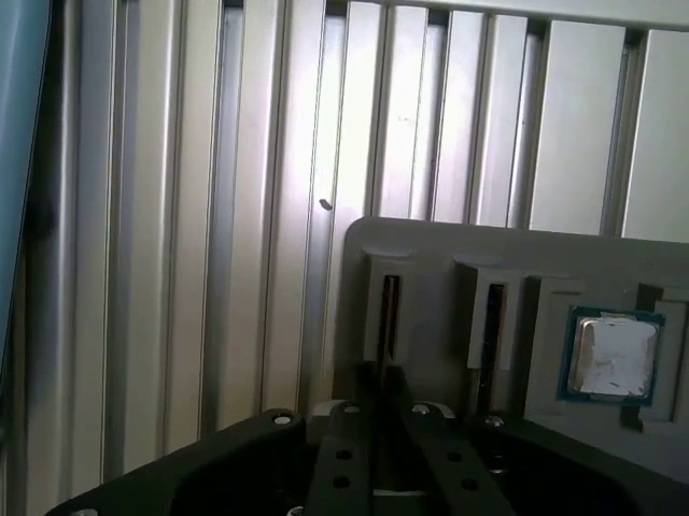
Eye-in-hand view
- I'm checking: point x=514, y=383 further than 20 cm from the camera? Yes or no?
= no
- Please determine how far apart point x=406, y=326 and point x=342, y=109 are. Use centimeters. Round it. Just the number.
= 9
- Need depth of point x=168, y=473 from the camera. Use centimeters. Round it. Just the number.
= 8
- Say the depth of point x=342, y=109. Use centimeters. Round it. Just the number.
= 17
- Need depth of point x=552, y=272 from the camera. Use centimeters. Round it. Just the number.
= 16
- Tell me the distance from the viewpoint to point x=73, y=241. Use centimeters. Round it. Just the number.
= 17
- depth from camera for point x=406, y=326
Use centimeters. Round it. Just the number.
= 16
